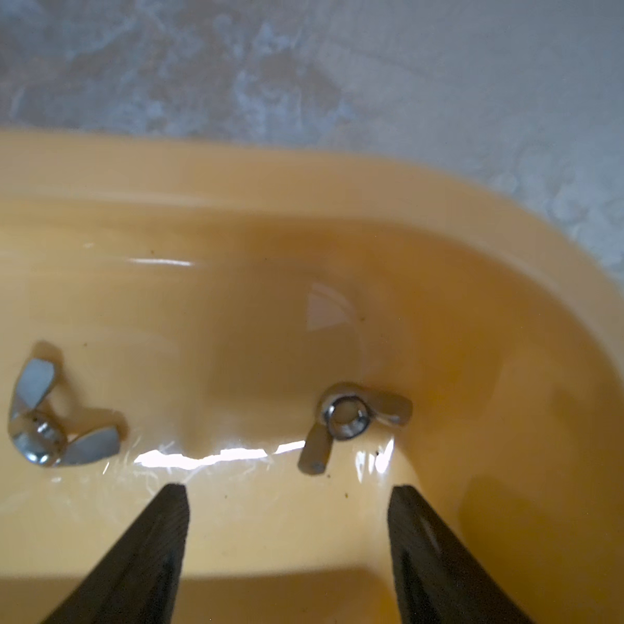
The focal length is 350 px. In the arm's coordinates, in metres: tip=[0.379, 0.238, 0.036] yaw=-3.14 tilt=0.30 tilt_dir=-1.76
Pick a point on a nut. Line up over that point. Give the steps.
Nut: pixel (352, 421)
Spot straight below the gripper: (287, 466)
Gap right in the picture ≈ 0.019 m
Gap up in the picture ≈ 0.016 m
Picture right, in the arm's axes = (cos(yaw), sin(yaw)) = (cos(-3.14), sin(-3.14)) = (-1.000, -0.002)
Picture up, in the arm's axes = (-sin(yaw), cos(yaw)) = (0.002, -1.000)
Move = gap right · picture right + gap up · picture up = 0.019 · (-1.000, -0.002) + 0.016 · (0.002, -1.000) = (-0.019, -0.016) m
Target = tip + move = (0.379, 0.238) + (-0.019, -0.016) = (0.360, 0.222) m
Length of the move = √((-0.019)² + (-0.016)²) = 0.025 m
Lined up before moving (within 0.02 m)? 0.025 ≥ 0.02, so no
